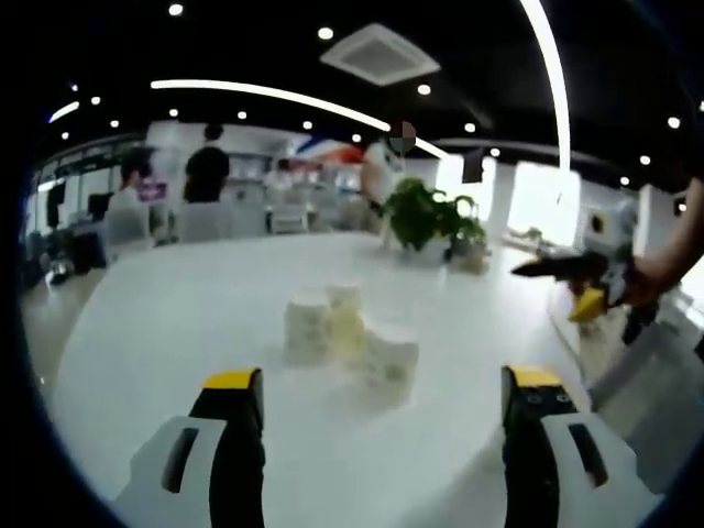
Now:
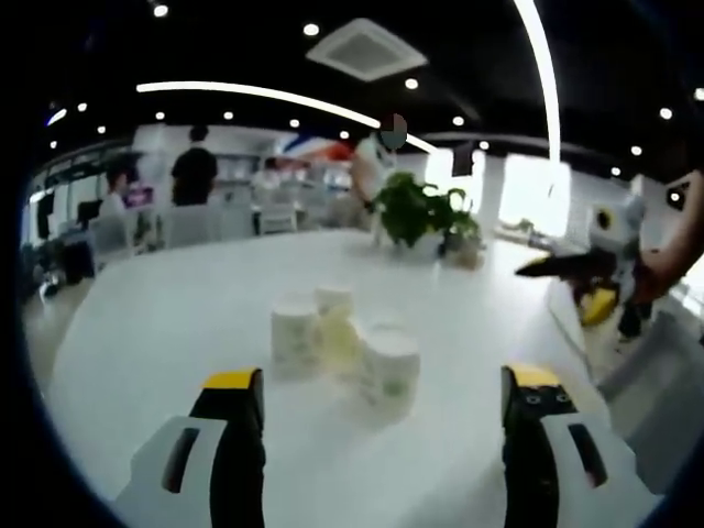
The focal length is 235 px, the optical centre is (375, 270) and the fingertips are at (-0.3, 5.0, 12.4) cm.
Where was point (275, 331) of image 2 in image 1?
[291, 320]
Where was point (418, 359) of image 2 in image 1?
[418, 350]
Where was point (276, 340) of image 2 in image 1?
[291, 328]
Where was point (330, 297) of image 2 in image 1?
[341, 292]
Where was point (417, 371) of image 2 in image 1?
[417, 360]
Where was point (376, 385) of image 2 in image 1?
[381, 372]
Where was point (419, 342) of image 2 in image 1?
[422, 336]
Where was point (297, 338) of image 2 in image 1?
[311, 327]
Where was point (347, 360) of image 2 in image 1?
[354, 348]
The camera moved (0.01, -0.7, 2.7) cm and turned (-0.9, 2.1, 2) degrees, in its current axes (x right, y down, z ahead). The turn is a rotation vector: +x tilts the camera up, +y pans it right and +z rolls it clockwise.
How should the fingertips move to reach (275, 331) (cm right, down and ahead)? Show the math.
Same point in image 1: (291, 320)
Lens distortion: too large to triangulate
Depth by eye ≈ 22.9 cm
Right of the camera ≈ -10.7 cm
Down from the camera ≈ 6.5 cm
From the fingertips = (right, down, depth) - fingertips = (-10.7, 6.5, 22.9) - (-0.3, 5.0, 12.4) = (-10.4, 1.5, 10.5) cm
Would the fingertips close on that exact spot? no
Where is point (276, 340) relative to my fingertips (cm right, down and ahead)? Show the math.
Same point in image 1: (291, 328)
Lens distortion: too large to triangulate
Depth by eye ≈ 23.1 cm
Right of the camera ≈ -10.7 cm
Down from the camera ≈ 7.6 cm
From the fingertips = (right, down, depth) - fingertips = (-10.7, 7.6, 23.1) - (-0.3, 5.0, 12.4) = (-10.4, 2.6, 10.7) cm
Would the fingertips close on that exact spot? no
